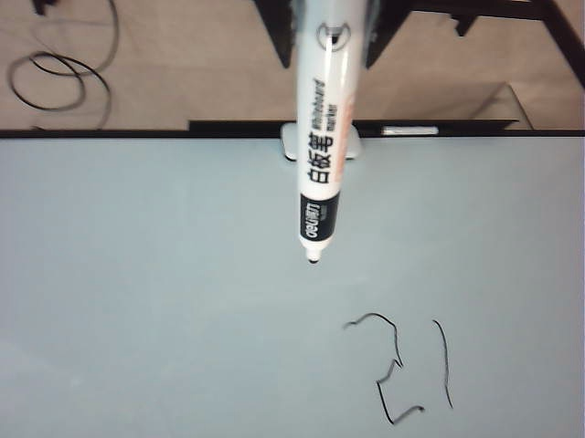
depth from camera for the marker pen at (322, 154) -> ~11.9 centimeters.
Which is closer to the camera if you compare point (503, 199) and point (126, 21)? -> Point (503, 199).
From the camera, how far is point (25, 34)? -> ~117.2 centimeters.
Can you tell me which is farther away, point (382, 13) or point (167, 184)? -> Point (167, 184).
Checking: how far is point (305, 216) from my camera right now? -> ~14.8 centimeters.
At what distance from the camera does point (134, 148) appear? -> ~61.3 centimeters.
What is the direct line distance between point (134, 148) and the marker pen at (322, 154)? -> ~55.3 centimeters.
